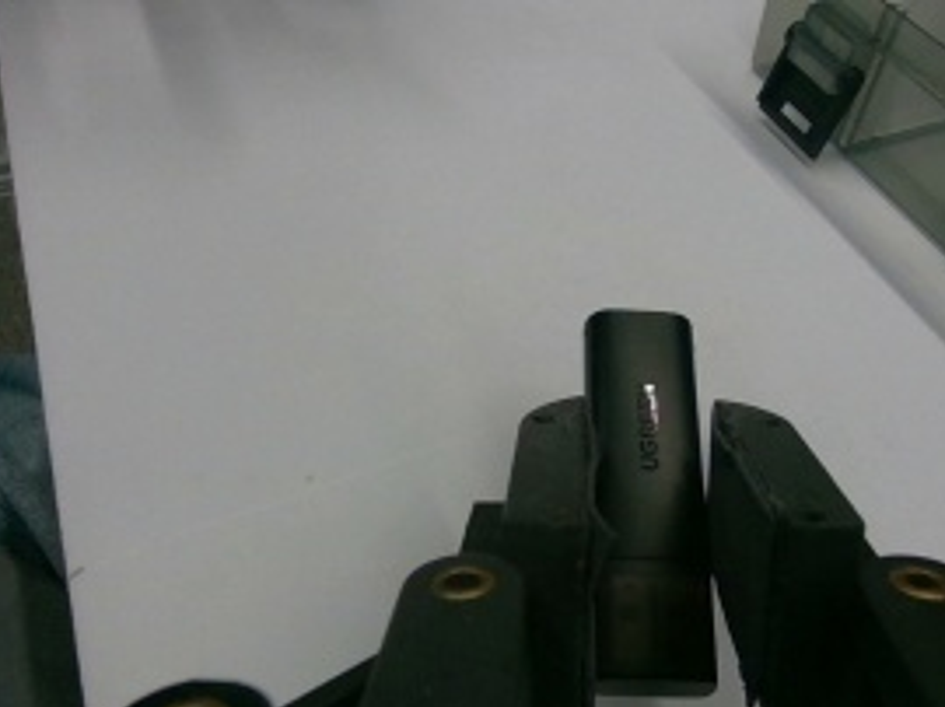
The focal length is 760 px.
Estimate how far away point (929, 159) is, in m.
0.186
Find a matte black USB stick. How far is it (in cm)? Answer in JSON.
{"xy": [652, 617], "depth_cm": 8.4}
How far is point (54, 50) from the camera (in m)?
0.213
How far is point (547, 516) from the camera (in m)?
0.073
